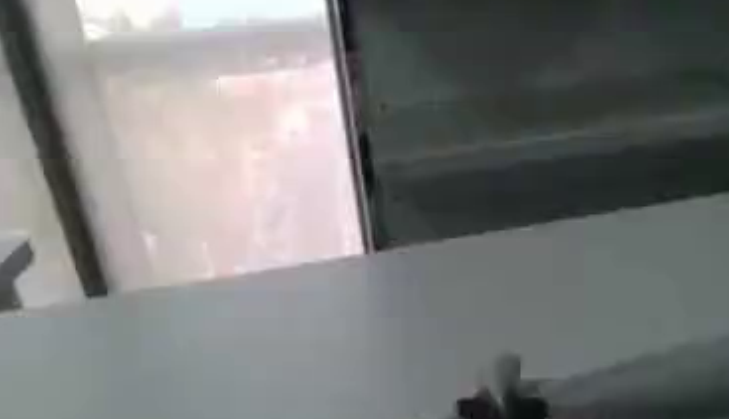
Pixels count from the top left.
the point at (654,185) distance from lens: 148 cm
the point at (527,60) distance from lens: 141 cm
the point at (189,149) distance from lens: 167 cm
the point at (596,60) distance from lens: 142 cm
the point at (372,207) distance from lens: 99 cm
